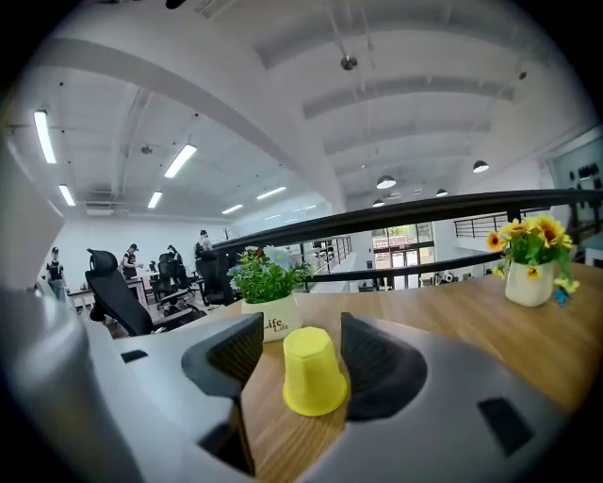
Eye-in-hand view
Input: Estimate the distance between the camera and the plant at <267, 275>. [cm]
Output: 25.4
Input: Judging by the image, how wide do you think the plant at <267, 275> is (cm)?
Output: 12.1
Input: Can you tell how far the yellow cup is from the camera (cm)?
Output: 10.9
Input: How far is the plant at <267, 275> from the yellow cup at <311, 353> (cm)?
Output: 16.6
